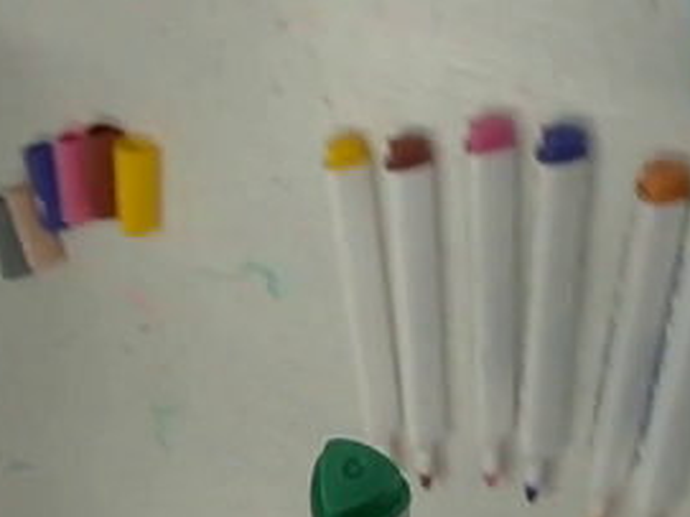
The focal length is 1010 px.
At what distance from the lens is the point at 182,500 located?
394mm

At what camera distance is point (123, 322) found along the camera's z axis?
0.37m

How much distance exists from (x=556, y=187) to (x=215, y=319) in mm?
142

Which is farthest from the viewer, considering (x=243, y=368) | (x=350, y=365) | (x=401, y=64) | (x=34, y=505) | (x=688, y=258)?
(x=34, y=505)

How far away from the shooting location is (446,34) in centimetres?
25.3

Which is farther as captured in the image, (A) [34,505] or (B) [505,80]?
(A) [34,505]

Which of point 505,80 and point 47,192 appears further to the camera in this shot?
point 47,192

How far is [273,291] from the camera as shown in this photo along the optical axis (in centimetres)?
32.1

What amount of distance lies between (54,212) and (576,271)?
0.613 feet

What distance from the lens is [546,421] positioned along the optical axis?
276 mm

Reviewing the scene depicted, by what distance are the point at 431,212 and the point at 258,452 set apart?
13.0 cm

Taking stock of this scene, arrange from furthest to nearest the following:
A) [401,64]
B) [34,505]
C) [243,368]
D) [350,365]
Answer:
[34,505], [243,368], [350,365], [401,64]

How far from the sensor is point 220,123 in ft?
1.00

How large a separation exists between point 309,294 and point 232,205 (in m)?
0.04

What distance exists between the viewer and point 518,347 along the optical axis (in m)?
0.28

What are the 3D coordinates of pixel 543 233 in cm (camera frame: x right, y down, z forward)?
(4.9, -0.6, 24.8)

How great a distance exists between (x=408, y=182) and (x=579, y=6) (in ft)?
0.20

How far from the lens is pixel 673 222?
232mm

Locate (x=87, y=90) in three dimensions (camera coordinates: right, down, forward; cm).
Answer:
(-8.3, -5.4, 33.1)

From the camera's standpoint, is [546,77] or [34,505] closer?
[546,77]

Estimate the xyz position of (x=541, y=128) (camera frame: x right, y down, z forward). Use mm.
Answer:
(48, -32, 249)

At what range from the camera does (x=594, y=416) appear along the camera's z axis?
0.27 m

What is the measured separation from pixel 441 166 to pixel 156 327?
5.48 inches
